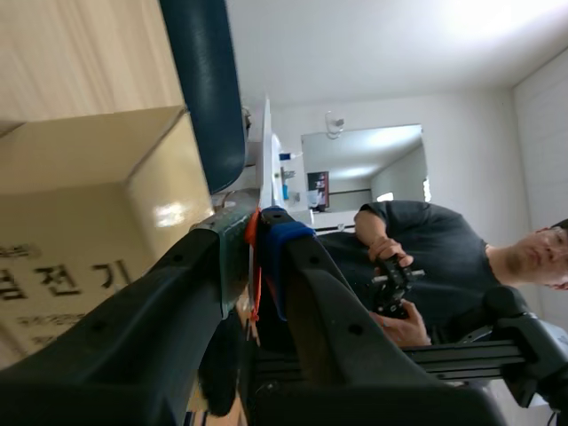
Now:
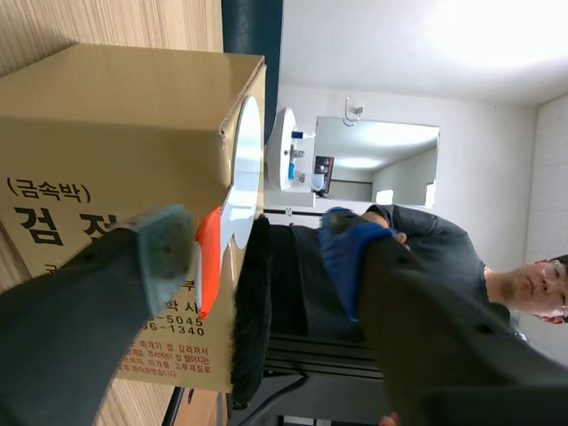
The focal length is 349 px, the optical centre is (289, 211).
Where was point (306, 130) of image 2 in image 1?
[293, 150]
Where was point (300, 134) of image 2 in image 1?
[287, 155]
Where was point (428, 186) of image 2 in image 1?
[424, 183]
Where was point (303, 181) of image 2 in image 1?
[299, 200]
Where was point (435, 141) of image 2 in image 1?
[420, 138]
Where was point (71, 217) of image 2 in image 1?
[28, 273]
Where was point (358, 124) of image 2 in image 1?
[342, 135]
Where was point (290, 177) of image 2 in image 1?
[285, 199]
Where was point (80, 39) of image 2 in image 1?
[27, 119]
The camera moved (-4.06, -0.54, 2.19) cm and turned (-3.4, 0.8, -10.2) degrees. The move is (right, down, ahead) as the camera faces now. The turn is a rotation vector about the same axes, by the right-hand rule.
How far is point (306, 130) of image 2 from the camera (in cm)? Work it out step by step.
Same point in image 1: (293, 150)
Lens distortion: small
With the camera's turn undone = (293, 150) rotated by (3.4, -0.8, 10.2) degrees = (301, 130)
Parallax in x = 301 - 306 = -5 px, too small to triangulate
Estimated depth ≈ 271.0 cm
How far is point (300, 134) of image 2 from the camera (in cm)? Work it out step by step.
Same point in image 1: (287, 155)
Lens distortion: small
With the camera's turn undone = (287, 155) rotated by (3.4, -0.8, 10.2) degrees = (294, 134)
Parallax in x = 294 - 300 = -6 px, too small to triangulate
Estimated depth ≈ 260.6 cm
